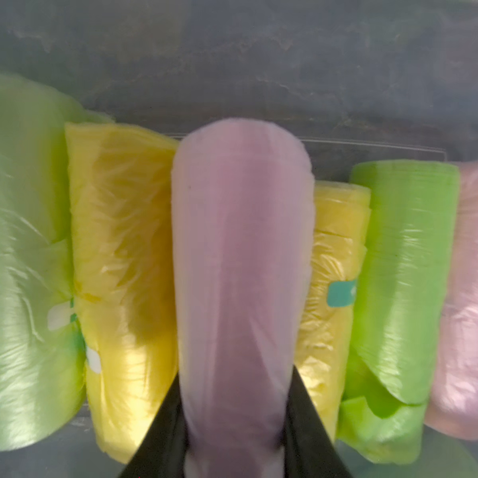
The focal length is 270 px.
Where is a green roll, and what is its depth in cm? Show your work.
Pixel: (7, 115)
Endpoints: (25, 79), (45, 436)
Apparent size = √((45 − 25)² + (436 − 79)²) = 358 px
Real size ≈ 13.5 cm
Distance = focal length × real size / apparent size = 270 × 13.5 / 358 = 10.2 cm
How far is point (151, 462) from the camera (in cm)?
6.3
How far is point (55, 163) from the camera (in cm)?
10.3
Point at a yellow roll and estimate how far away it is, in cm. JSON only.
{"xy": [122, 156], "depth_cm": 9.5}
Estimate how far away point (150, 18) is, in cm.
13.8
